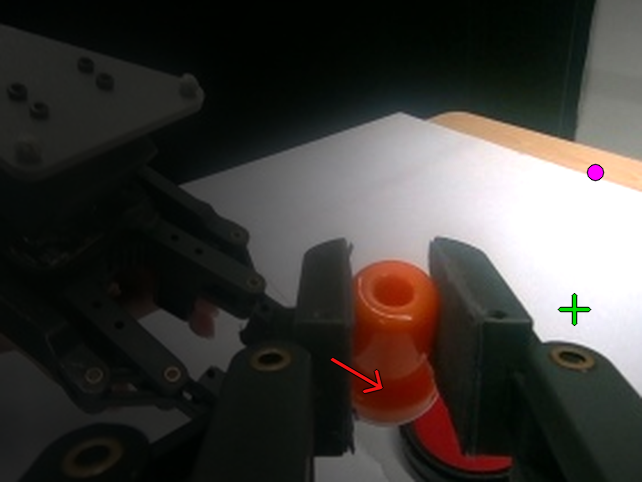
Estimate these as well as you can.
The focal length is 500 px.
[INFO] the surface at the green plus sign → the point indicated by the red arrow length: 24.7 cm
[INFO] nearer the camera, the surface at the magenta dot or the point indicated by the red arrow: the point indicated by the red arrow
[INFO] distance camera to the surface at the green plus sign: 29.4 cm
